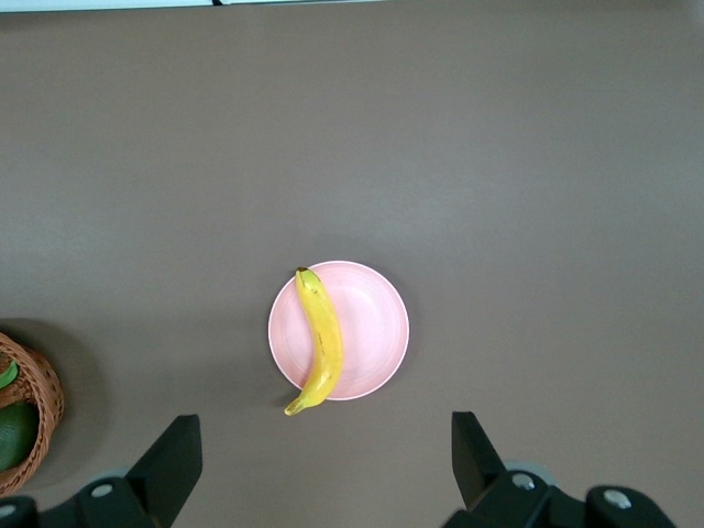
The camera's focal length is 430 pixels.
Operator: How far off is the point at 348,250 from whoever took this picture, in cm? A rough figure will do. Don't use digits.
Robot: sixty-two centimetres
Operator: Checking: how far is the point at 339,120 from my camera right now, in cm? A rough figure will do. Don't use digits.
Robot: sixty-one centimetres
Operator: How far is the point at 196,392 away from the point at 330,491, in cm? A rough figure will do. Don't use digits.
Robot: twenty-five centimetres
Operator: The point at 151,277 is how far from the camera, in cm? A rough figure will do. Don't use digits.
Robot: sixty-one centimetres
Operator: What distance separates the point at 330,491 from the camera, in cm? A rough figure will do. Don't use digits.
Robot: sixty-three centimetres
